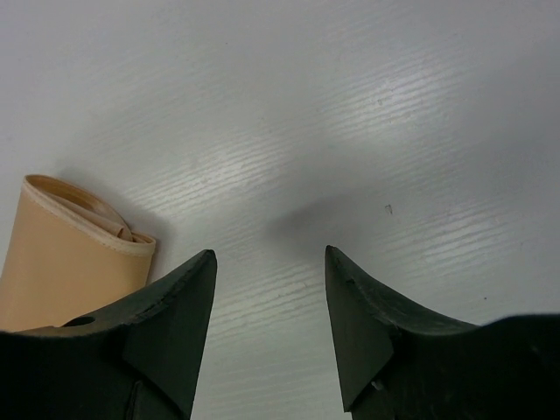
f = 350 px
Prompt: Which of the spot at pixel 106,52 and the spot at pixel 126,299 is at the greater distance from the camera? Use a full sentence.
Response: Comparing the spot at pixel 126,299 and the spot at pixel 106,52, the more distant object is the spot at pixel 106,52.

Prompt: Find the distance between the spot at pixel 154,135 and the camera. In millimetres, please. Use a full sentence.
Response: The spot at pixel 154,135 sits 198 millimeters from the camera.

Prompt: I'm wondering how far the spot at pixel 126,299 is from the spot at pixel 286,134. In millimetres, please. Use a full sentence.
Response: The distance from the spot at pixel 286,134 to the spot at pixel 126,299 is 124 millimeters.

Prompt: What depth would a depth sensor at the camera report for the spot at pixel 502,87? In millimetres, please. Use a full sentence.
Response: The distance between the camera and the spot at pixel 502,87 comes out to 168 millimeters.

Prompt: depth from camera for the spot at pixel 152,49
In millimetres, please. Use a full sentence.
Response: The image puts the spot at pixel 152,49 at a depth of 190 millimeters.

